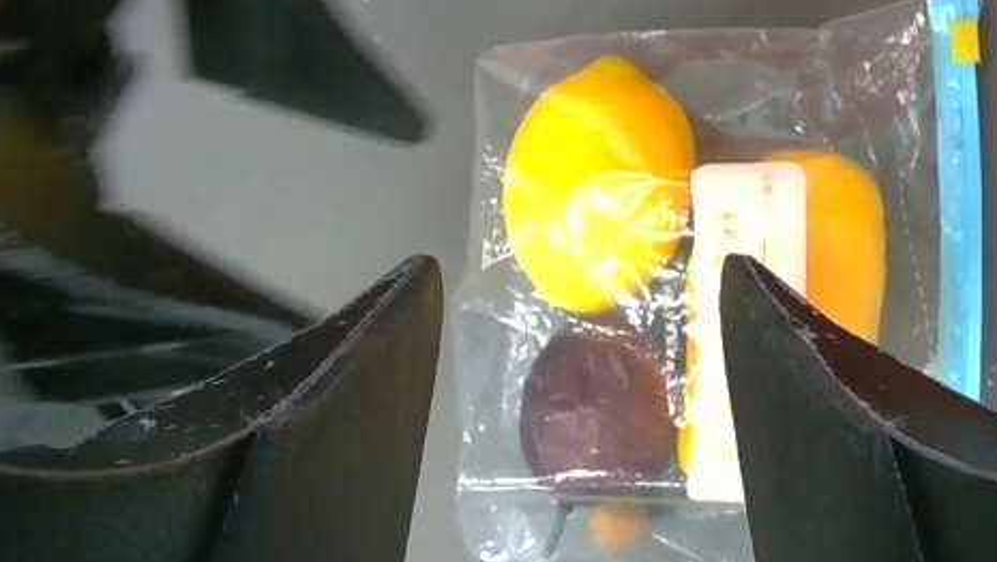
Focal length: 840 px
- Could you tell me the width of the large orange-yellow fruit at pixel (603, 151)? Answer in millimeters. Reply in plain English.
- A gripper closing on the large orange-yellow fruit at pixel (603, 151) needs an opening of about 79 millimeters.
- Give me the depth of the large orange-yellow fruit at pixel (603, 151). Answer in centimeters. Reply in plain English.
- The large orange-yellow fruit at pixel (603, 151) lies at roughly 28.1 centimeters from the camera.
